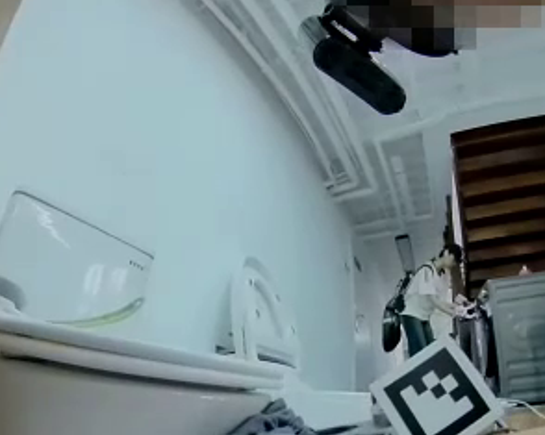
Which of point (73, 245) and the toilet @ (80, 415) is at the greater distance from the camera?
That's point (73, 245).
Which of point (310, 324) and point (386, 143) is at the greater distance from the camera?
That's point (386, 143).
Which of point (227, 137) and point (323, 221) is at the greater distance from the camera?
That's point (323, 221).
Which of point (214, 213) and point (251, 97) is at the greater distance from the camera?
That's point (251, 97).
